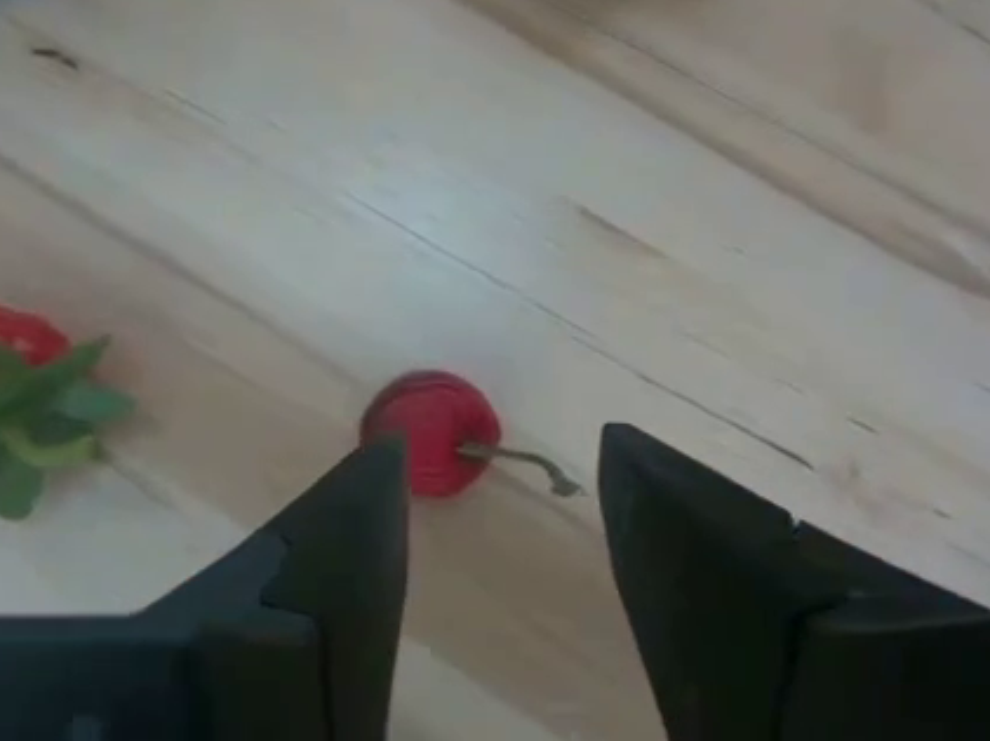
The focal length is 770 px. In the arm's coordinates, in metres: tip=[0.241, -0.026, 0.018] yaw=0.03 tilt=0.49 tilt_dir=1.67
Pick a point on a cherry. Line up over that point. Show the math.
Cherry: at (424, 434)
Where the gripper would land: (497, 446)
Gap right in the picture ≈ -0.013 m
Gap up in the picture ≈ 0.002 m
Picture right, in the arm's axes = (cos(yaw), sin(yaw)) = (cos(0.03), sin(0.03)) = (1.000, 0.030)
Picture up, in the arm's axes = (-sin(yaw), cos(yaw)) = (-0.030, 1.000)
Move = gap right · picture right + gap up · picture up = -0.013 · (1.000, 0.030) + 0.002 · (-0.030, 1.000) = (-0.013, 0.002) m
Goal = tip + move = (0.241, -0.026) + (-0.013, 0.002) = (0.228, -0.024) m
Distance to move = √((-0.013)² + 0.002²) = 0.013 m
Lined up before the move (within 0.02 m)? 0.013 < 0.02, so yes
